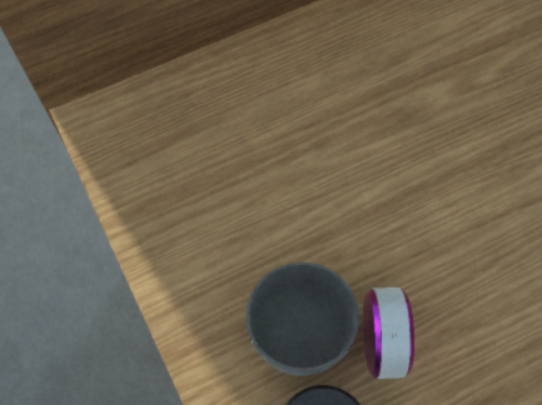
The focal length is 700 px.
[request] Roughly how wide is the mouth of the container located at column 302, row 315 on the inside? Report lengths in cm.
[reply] 10.1 centimeters
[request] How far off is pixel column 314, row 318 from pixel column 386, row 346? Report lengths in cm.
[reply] 10.5 centimeters
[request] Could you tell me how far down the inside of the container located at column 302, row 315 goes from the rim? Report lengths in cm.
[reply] 4.4 centimeters
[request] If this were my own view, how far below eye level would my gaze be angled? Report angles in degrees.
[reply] 65 deg
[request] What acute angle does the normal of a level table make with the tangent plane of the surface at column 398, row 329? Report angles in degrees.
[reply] 79 deg
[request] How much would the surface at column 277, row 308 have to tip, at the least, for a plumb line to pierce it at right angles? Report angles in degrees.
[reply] 0 deg
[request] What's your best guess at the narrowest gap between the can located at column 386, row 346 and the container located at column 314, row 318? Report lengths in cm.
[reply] 0.8 centimeters
